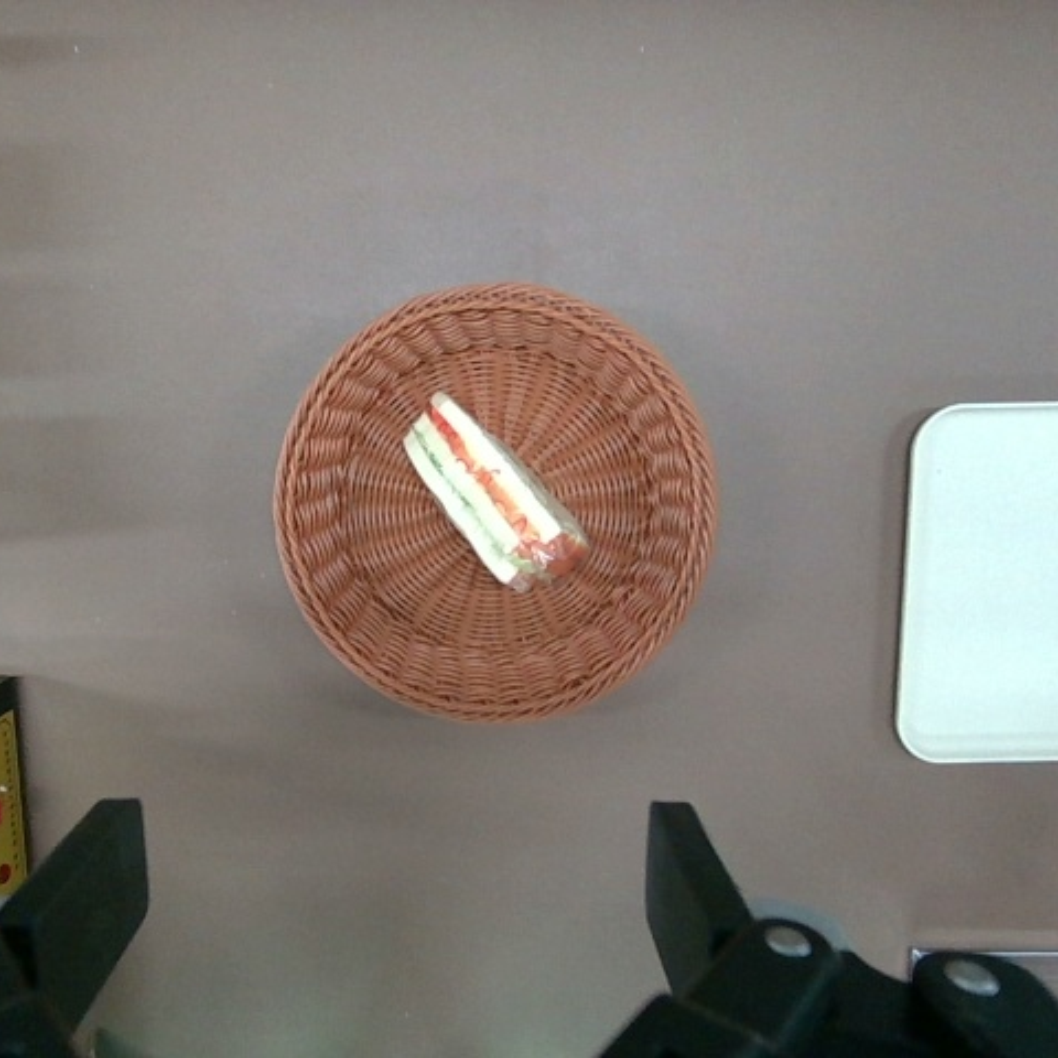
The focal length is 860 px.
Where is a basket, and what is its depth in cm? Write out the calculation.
Position in the image: (585, 402)
Opposite edges: (274, 503), (715, 503)
Apparent size = 715 - 274 = 441 px
Actual size ≈ 29.2 cm
Depth = focal length · actual size / apparent size = 860 · 29.2 / 441 = 56.9 cm
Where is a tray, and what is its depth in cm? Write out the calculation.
Position in the image: (1037, 512)
Opposite edges: (1031, 404), (1031, 759)
Apparent size = 759 - 404 = 355 px
Actual size ≈ 26.5 cm
Depth = focal length · actual size / apparent size = 860 · 26.5 / 355 = 64.2 cm
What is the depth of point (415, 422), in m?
0.599
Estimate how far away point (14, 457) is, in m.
0.625
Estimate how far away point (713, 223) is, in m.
0.588
